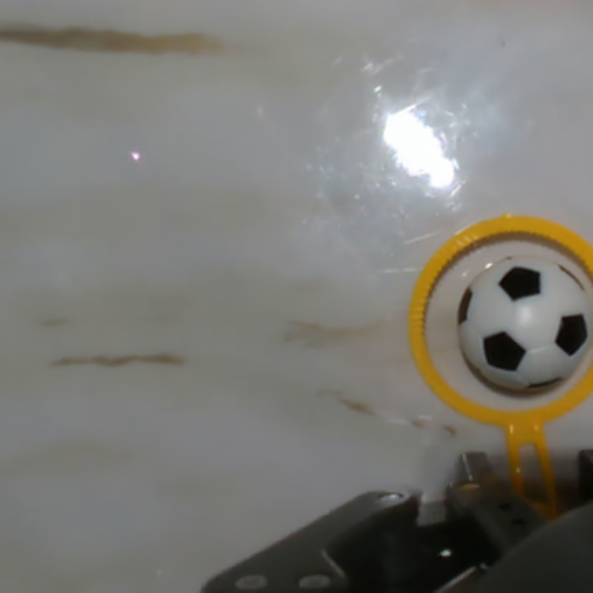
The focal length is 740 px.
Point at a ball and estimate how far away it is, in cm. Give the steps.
Position in the image: (526, 298)
Opposite edges: (524, 257), (524, 389)
Span in the image = 389 - 257 = 132 px
True span ≈ 3.3 cm
Distance = focal length · true span / span in the image = 740 · 3.3 / 132 = 18.5 cm
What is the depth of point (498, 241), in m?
0.21
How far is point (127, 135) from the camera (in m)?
0.22
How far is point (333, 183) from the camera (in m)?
0.22
